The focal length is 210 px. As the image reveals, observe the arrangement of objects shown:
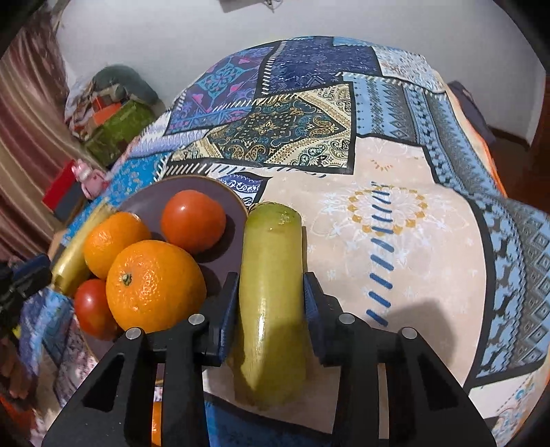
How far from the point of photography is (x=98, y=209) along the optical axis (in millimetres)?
162

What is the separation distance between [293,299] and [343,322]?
0.029m

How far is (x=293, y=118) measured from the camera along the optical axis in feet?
0.880

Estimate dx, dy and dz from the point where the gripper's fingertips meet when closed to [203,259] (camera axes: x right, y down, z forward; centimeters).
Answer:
(-5.0, -1.3, 2.3)

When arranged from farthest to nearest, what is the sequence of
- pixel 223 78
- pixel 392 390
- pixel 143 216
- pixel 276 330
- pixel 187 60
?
pixel 187 60, pixel 223 78, pixel 143 216, pixel 276 330, pixel 392 390

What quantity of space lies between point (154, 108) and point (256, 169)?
1611 millimetres

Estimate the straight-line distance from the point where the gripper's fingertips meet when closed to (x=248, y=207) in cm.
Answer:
7.4

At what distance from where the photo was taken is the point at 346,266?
0.108m

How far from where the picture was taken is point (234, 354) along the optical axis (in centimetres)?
8.7

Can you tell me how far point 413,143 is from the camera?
201 millimetres

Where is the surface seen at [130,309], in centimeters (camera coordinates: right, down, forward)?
(-7.4, 4.3, 8.9)

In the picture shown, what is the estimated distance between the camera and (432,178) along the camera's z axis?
0.166 meters

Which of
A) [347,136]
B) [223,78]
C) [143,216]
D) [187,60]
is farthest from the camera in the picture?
[187,60]

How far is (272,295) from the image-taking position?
0.094 meters

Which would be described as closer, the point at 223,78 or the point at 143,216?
the point at 143,216

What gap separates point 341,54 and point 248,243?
404mm

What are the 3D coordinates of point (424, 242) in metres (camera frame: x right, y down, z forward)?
(0.082, 0.007, 0.090)

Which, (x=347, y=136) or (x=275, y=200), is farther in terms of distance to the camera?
(x=347, y=136)

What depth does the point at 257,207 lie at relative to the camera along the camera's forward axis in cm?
12.4

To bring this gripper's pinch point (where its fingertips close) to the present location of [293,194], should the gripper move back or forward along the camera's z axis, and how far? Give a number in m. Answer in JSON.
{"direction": "forward", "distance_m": 0.029}

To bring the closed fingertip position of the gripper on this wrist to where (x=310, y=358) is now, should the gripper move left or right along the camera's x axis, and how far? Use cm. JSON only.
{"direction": "right", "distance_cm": 2.0}

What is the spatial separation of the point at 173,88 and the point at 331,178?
1.524 metres

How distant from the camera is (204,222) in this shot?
0.136 m

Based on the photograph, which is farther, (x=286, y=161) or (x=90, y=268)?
(x=286, y=161)

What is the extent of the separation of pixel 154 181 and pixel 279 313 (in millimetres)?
269

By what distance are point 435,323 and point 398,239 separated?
50 millimetres

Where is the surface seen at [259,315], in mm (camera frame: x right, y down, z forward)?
(-4, 40, 90)
